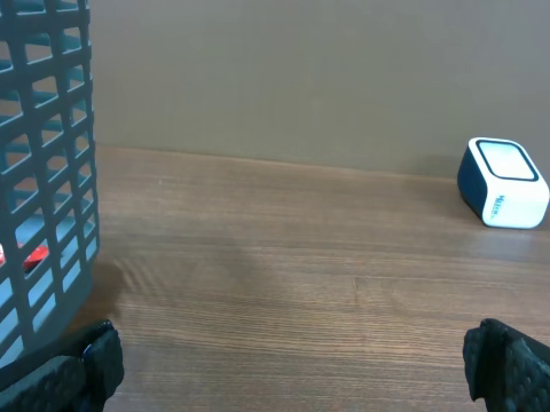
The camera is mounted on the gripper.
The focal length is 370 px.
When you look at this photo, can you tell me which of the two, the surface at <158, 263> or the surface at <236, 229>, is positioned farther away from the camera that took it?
the surface at <236, 229>
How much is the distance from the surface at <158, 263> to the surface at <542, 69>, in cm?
59.6cm
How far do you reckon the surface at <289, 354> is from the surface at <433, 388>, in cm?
11.4cm
